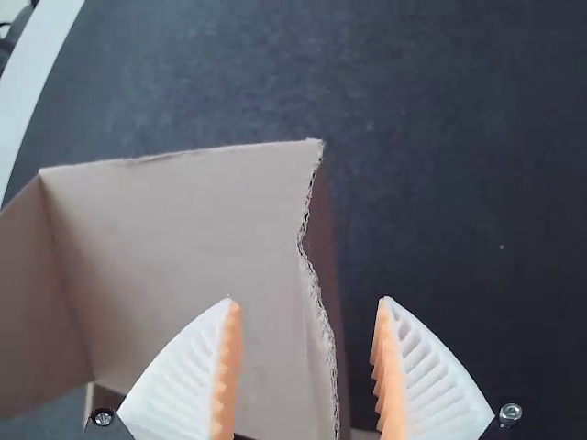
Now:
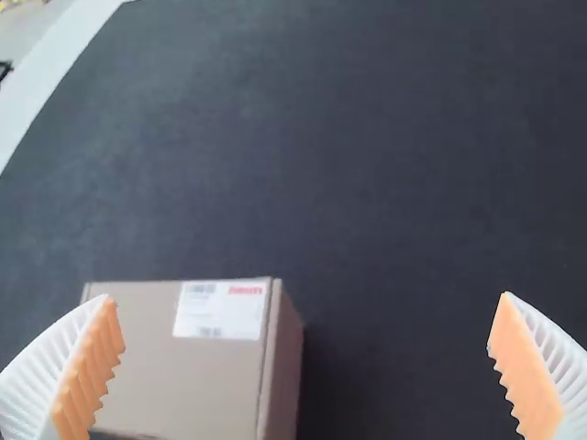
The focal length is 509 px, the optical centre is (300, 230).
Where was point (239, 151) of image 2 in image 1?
[308, 107]
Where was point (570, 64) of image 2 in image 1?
out of view
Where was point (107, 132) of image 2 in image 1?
[125, 88]
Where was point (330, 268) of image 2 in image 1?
[467, 331]
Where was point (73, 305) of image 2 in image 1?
[108, 363]
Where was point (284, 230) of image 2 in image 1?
[391, 257]
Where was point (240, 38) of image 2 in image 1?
out of view
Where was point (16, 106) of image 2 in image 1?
[28, 65]
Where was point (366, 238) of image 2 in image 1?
[523, 277]
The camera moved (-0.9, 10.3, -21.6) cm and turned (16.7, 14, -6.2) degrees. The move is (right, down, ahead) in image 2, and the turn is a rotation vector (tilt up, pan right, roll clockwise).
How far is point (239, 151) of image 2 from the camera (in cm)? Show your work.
Same point in image 1: (308, 107)
Lens distortion: small
Without the rotation = (308, 107) rotated by (-16.7, -14, 6.2) degrees = (188, 252)
Shift in y = 252 − 151 = 101 px
Pixels from centre = 252 − 230 = 22 px
Depth = (focal length × move down − pixels from centre × move ahead) / shift = (509 × 10.3 − 22 × (-21.6)) / 101 = (5242.7 − (-475.2)) / 101 = 5717.9 / 101 = 56.6 cm
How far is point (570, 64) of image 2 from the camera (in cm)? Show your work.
Same point in image 1: out of view, so can't triangulate
Estimated depth ≈ 55.1 cm
